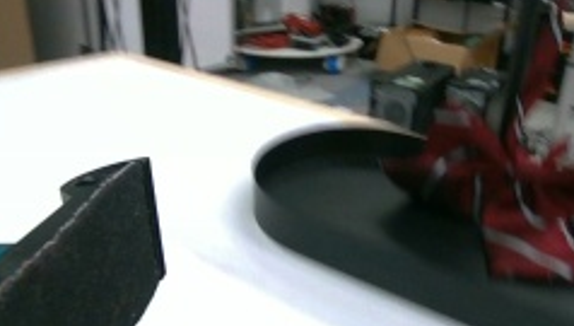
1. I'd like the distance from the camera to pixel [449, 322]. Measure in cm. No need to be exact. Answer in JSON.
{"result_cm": 25}
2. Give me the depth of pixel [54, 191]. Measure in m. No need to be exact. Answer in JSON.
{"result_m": 0.38}
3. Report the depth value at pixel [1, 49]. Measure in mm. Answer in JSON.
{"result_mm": 1807}
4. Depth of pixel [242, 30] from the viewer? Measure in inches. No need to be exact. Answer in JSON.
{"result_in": 111}
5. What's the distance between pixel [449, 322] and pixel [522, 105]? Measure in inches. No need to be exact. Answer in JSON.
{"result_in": 6}
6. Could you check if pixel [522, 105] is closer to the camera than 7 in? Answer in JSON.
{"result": false}
